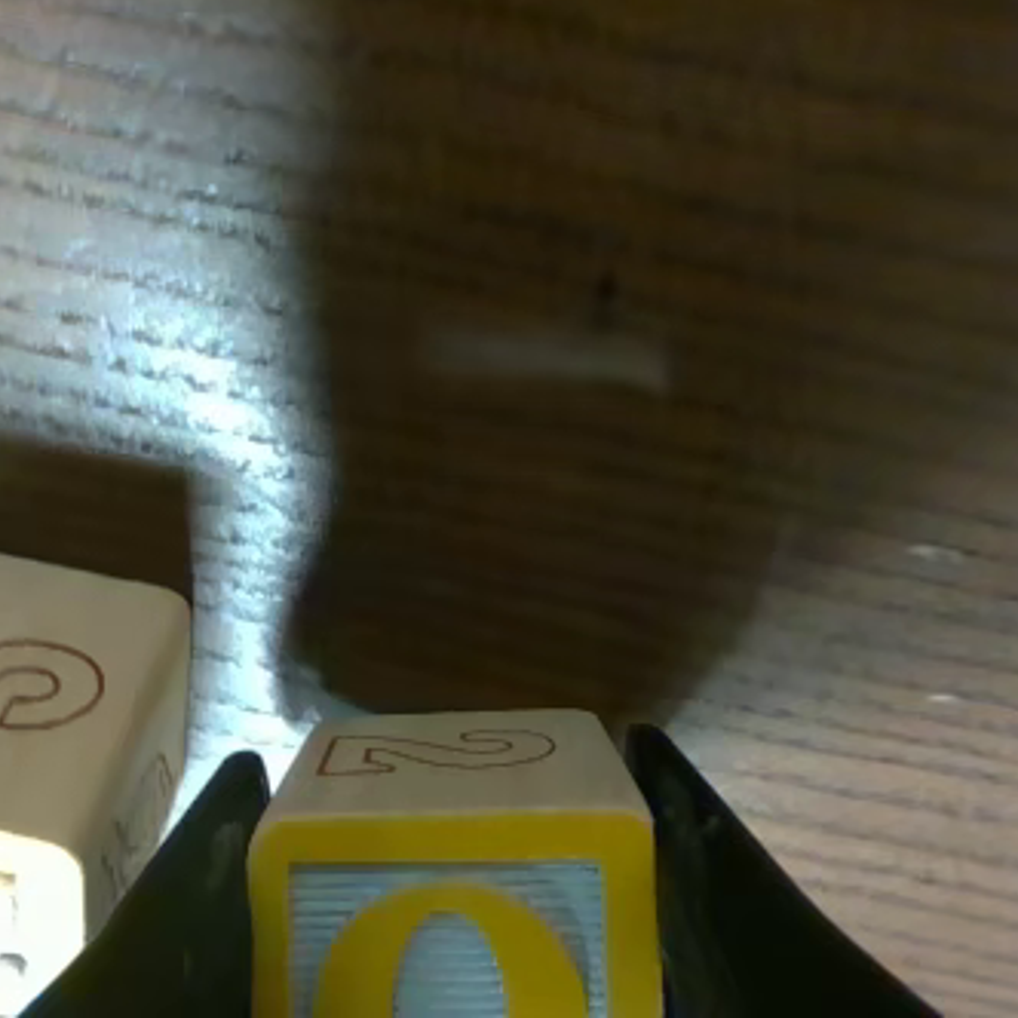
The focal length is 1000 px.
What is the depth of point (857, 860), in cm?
10.8
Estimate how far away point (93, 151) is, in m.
0.077
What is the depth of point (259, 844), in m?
0.072
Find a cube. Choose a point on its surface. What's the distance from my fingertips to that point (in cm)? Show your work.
Where the fingertips would meet: at (417, 827), depth ≈ 9.5 cm
Cube: at (452, 844), depth ≈ 7.0 cm
Forward = object depth - fingertip depth = 7.0 - 9.5 = -2.5 cm
Right of the fingertips ≈ 0.3 cm
Down from the fingertips ≈ -0.8 cm
Straight-line distance = √(forward² + right² + down²) = √((-2.5)² + 0.3² + (-0.8)²) = 2.6 cm
